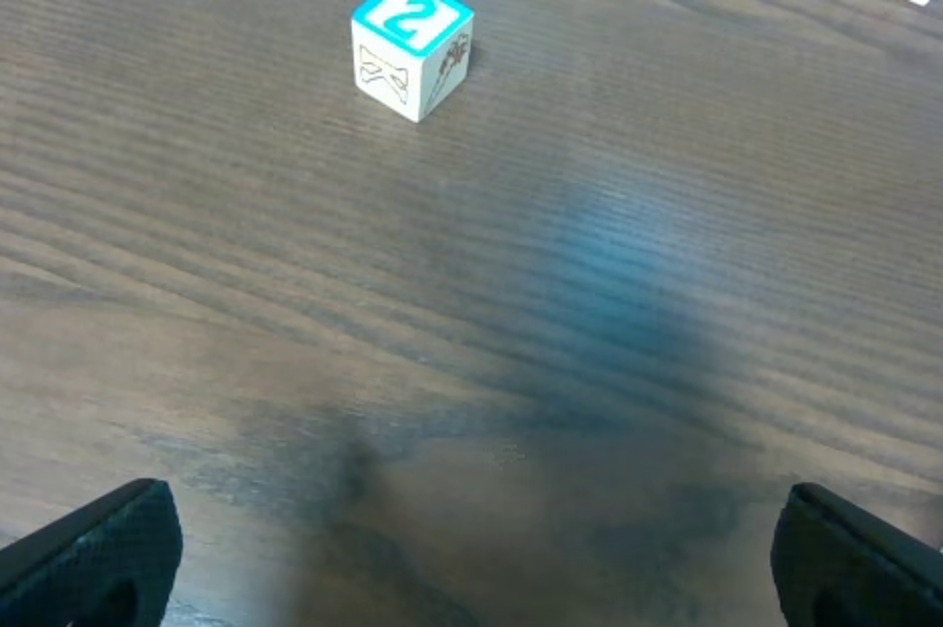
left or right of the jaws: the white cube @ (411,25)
left
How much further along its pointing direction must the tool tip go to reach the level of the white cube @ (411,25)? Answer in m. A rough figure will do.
0.15 meters
